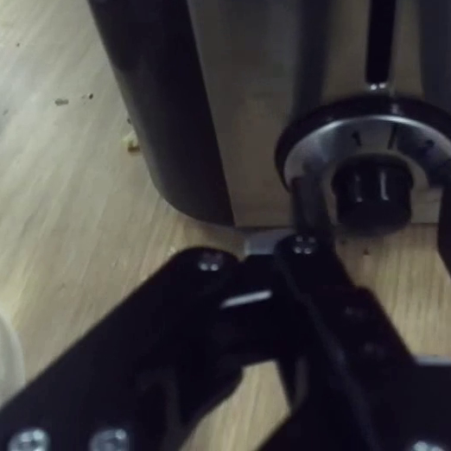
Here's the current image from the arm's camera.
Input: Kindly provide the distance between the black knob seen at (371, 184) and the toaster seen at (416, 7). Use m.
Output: 0.047 m
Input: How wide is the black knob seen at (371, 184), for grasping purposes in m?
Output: 0.019 m
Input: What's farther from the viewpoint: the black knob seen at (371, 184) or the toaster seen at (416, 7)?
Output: The black knob
